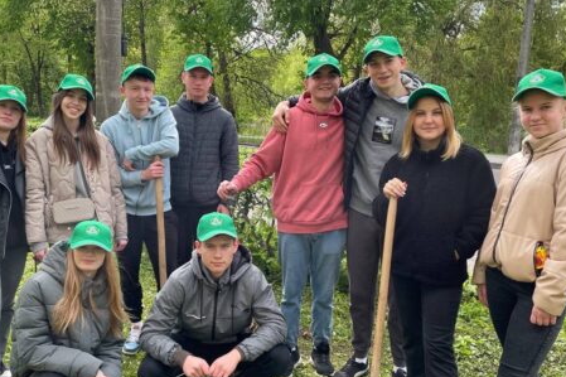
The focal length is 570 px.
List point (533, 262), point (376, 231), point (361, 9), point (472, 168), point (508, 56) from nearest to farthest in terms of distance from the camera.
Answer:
1. point (533, 262)
2. point (472, 168)
3. point (376, 231)
4. point (361, 9)
5. point (508, 56)

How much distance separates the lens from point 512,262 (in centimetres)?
253

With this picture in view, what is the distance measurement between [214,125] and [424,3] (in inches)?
621

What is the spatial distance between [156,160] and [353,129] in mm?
1314

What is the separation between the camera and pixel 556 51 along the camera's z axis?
22.5m

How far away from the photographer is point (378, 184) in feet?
11.2

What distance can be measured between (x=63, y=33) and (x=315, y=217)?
22537 millimetres

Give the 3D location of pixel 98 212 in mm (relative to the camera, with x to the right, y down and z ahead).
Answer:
(-1124, 146, 3407)

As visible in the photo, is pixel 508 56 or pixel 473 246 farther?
pixel 508 56

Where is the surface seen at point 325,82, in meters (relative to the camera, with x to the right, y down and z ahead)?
(0.26, -0.64, 3.48)

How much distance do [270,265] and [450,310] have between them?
3168 millimetres

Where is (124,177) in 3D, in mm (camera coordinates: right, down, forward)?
(-1083, -78, 3820)

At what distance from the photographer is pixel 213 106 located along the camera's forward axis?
165 inches

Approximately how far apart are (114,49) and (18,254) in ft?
9.83

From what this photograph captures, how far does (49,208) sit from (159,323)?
0.97m

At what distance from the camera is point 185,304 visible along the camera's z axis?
3.12 meters

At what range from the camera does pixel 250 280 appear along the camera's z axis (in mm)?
3152

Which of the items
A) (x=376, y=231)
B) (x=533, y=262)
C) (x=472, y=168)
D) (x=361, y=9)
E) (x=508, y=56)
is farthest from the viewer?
(x=508, y=56)

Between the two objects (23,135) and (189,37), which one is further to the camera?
(189,37)

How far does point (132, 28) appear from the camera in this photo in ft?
81.4

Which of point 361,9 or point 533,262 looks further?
point 361,9

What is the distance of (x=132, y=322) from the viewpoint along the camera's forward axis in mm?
4272

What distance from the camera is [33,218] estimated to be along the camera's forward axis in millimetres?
3203
